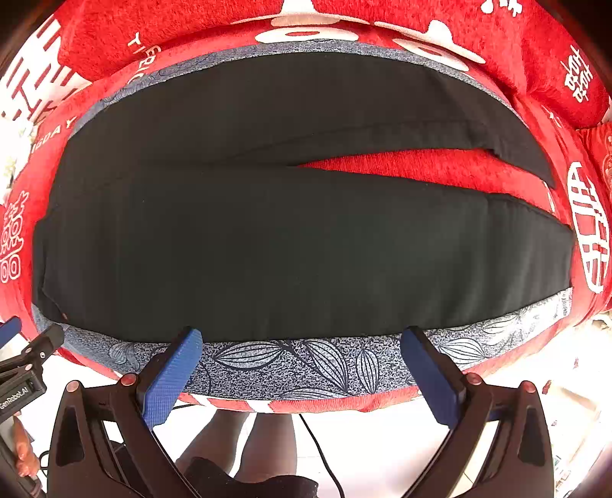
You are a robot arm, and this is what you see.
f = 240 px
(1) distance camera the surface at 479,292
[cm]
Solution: 15.5
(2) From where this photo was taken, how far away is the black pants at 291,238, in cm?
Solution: 15.6
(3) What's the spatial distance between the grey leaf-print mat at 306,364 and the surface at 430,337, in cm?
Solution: 9.7
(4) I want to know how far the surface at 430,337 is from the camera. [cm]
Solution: 15.4
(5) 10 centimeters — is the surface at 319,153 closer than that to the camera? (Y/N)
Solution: N.
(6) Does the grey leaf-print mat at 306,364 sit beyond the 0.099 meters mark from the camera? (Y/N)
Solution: Y.
